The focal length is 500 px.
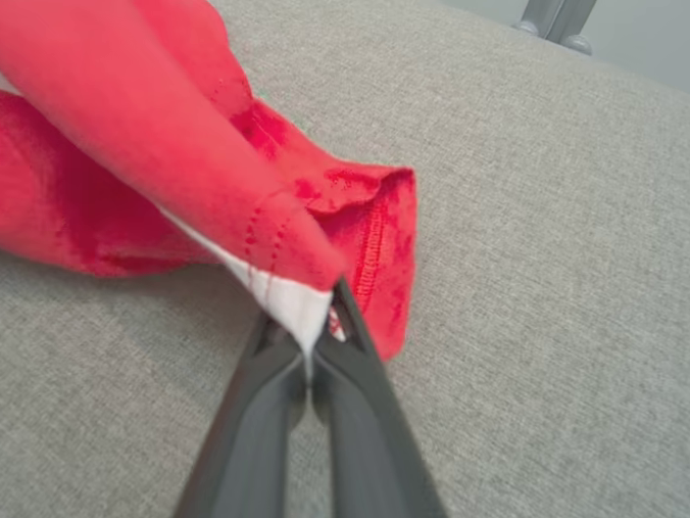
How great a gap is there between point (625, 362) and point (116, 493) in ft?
0.517

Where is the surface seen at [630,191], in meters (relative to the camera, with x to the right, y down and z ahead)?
(0.122, -0.029, 0.228)

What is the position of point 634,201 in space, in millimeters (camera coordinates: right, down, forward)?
(121, -24, 223)

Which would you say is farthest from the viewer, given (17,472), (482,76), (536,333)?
(482,76)

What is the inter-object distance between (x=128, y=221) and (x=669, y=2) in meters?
0.599

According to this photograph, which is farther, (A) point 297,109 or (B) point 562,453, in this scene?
(A) point 297,109

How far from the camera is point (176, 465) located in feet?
0.430

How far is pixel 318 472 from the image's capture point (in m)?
0.135

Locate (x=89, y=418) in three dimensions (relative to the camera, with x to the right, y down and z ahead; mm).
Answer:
(-70, 44, 133)

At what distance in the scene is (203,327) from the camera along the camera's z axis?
0.154 meters

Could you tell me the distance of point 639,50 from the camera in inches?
22.28

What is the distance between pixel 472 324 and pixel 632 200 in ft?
0.347

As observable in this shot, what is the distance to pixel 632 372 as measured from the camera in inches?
6.74

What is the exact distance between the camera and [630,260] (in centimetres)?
20.1

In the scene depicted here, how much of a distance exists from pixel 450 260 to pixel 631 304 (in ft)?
0.212

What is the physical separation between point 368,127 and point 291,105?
3.7 cm

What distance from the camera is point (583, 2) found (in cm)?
57.1

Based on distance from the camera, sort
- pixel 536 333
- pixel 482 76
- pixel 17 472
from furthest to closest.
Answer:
pixel 482 76 → pixel 536 333 → pixel 17 472

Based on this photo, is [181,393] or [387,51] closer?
[181,393]

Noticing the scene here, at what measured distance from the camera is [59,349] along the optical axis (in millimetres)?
144

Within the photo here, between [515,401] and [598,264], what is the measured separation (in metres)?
0.070

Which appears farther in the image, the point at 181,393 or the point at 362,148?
the point at 362,148

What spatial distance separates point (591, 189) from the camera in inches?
8.74
